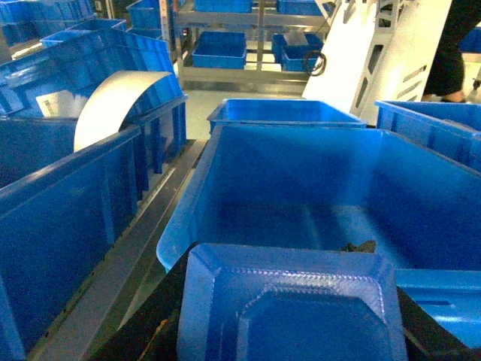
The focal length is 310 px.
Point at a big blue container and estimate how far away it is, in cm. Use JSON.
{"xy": [267, 304], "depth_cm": 5.9}
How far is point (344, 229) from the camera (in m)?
0.53
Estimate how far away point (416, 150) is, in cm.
45.4
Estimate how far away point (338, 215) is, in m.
0.58
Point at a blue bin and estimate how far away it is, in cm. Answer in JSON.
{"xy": [261, 112], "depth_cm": 99.6}
